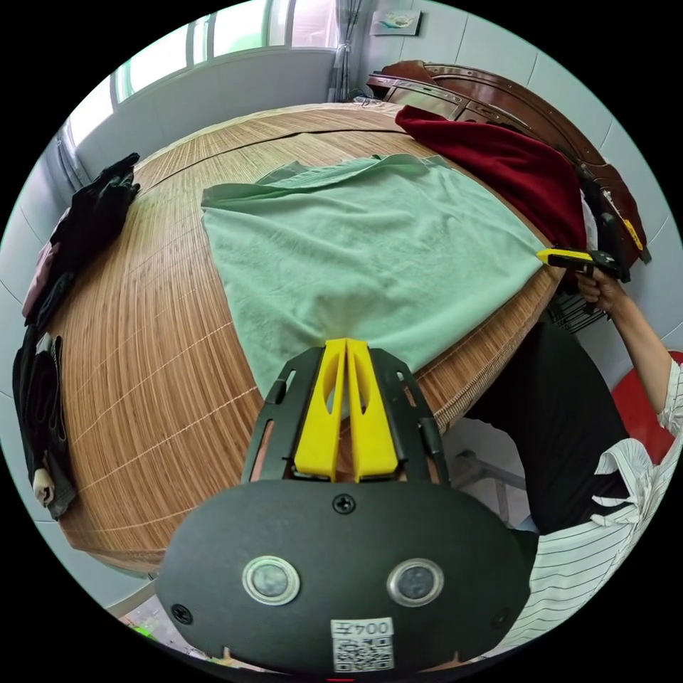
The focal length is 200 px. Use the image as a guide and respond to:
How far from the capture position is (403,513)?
43 mm

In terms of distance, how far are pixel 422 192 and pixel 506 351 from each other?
1.157 ft

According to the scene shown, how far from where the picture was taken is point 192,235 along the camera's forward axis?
249 mm

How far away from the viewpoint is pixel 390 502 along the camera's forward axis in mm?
45

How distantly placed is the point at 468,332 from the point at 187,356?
336mm

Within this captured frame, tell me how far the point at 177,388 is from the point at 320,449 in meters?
0.206

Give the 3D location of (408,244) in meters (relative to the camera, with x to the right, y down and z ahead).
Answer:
(0.095, -0.152, 0.262)

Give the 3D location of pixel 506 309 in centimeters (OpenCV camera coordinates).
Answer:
(24.7, -5.8, 24.2)

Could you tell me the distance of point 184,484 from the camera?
0.141 meters

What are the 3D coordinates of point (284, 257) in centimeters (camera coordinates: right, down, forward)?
(-7.1, -11.0, 22.1)

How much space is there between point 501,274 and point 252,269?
14.54 inches

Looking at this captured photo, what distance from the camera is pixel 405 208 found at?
0.297 m

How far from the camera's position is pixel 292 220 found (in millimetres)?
256

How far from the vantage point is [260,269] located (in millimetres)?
211

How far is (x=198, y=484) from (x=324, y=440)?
191mm

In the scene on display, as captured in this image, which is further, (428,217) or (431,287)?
(428,217)

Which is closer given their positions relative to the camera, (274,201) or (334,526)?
(334,526)

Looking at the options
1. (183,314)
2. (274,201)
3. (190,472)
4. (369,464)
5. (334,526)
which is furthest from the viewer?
(274,201)

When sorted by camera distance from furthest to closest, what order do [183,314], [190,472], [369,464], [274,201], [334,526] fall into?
[274,201] → [183,314] → [190,472] → [369,464] → [334,526]

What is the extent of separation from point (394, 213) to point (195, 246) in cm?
33.0

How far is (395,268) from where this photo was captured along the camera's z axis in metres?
0.239

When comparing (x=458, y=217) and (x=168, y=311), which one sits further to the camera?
(x=458, y=217)

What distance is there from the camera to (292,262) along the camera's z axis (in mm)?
220
